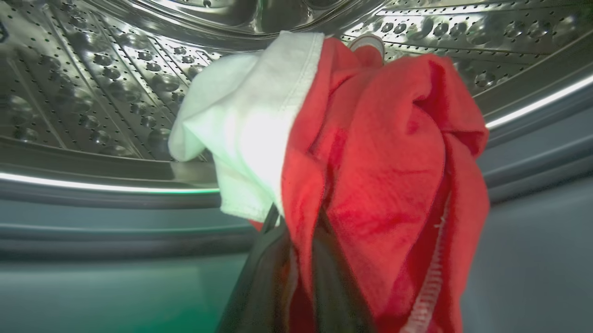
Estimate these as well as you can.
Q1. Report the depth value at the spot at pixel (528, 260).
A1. about 0.199 m

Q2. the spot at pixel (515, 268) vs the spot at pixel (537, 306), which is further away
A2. the spot at pixel (515, 268)

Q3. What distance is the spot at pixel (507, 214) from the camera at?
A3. about 0.217 m

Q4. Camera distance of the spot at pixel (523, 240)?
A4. about 0.204 m

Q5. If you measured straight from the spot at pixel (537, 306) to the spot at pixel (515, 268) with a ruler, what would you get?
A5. about 0.038 m

